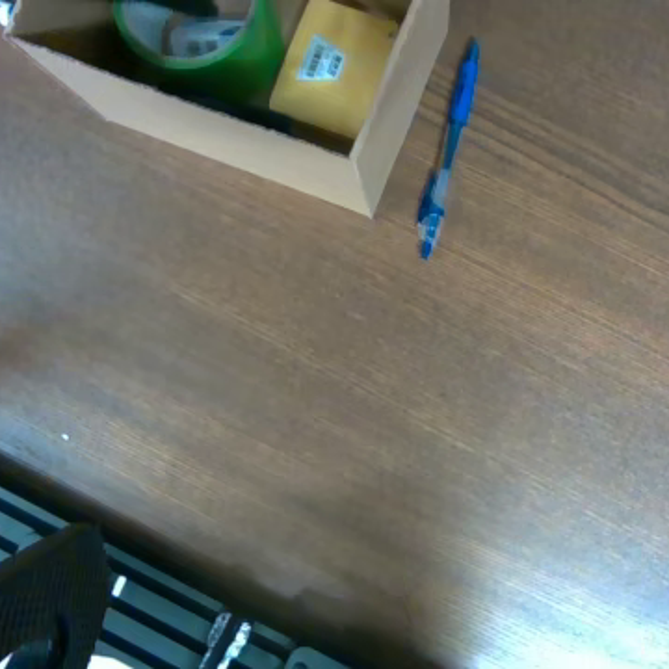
Q1. Which half of the photo should I crop off to remove the green tape roll, right or left?
A: left
B: right
A1. A

Q2. Is the green tape roll neither right of the centre nor in the exact middle of the photo?
A: yes
B: no
A2. A

